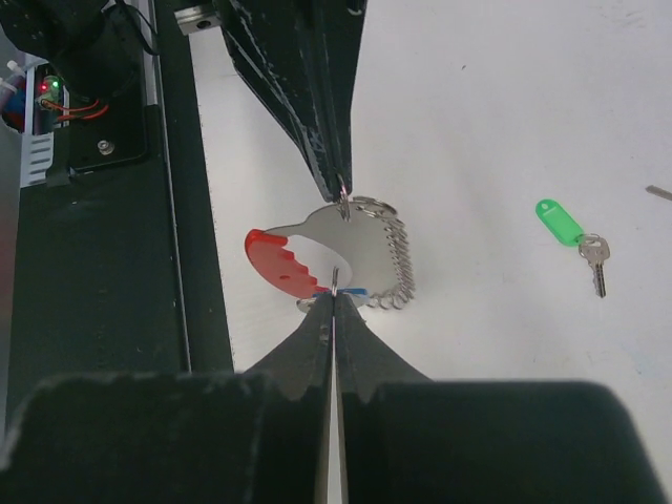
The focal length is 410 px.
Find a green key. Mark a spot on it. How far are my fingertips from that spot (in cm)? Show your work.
Where the fingertips would meet: at (333, 305), depth ≈ 14.9 cm
Green key: at (559, 221), depth ≈ 34.8 cm
Ahead = object depth - fingertip depth = 34.8 - 14.9 = 19.9 cm
Right of the fingertips ≈ 19.1 cm
Down from the fingertips ≈ -4.9 cm
Distance = sqrt(ahead^2 + right^2 + down^2) = sqrt(19.9^2 + 19.1^2 + (-4.9)^2) = 28.0 cm
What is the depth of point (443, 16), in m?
0.44
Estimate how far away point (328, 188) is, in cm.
17.4
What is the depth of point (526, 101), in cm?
39.8
